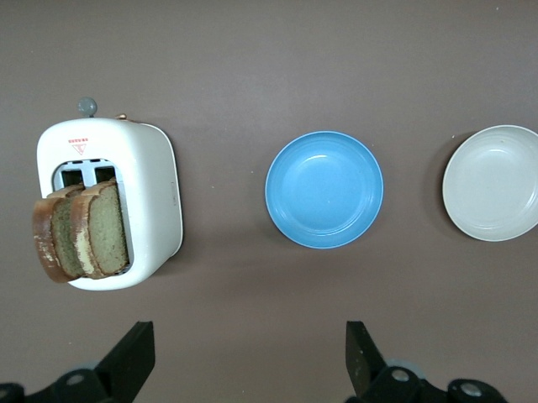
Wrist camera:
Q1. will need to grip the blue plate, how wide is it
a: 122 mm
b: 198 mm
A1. b: 198 mm

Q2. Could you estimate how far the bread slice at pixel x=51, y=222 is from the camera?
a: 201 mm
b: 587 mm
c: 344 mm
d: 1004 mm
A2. c: 344 mm

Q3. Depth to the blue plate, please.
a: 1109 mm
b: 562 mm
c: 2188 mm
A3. b: 562 mm

